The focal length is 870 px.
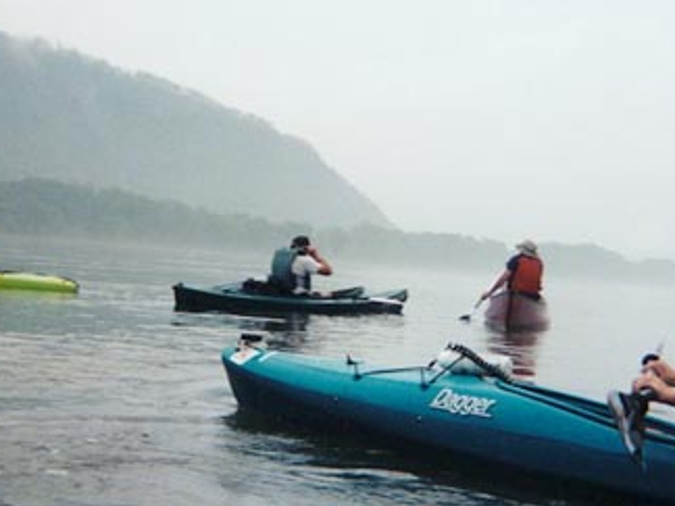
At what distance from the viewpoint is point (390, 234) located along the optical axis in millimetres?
50855

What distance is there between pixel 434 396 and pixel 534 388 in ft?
2.02

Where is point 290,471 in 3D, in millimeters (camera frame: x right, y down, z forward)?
(-264, 1230, 4863)

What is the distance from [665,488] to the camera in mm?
4488

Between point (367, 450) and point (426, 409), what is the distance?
50 cm

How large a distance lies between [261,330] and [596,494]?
7.56 metres

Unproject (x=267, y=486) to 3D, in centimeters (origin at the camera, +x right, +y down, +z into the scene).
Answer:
(-37, 122, 453)

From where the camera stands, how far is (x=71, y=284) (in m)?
13.7

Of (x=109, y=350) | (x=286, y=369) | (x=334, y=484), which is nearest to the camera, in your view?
(x=334, y=484)

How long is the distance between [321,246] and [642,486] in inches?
2285

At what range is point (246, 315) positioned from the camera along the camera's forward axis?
1360 centimetres

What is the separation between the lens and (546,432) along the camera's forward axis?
486cm

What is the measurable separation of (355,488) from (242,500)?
70 centimetres

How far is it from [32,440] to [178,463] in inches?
34.6

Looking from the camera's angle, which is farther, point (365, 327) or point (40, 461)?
point (365, 327)

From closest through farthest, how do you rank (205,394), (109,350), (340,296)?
(205,394), (109,350), (340,296)

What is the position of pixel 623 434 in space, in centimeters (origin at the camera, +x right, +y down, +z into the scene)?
(133, 84, 403)

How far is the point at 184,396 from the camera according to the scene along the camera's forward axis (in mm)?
6769

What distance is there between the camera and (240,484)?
14.8 feet

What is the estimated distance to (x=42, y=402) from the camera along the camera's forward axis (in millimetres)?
6008

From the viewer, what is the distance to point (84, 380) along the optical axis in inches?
276

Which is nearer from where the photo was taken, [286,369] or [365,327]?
[286,369]

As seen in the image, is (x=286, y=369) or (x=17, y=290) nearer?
(x=286, y=369)
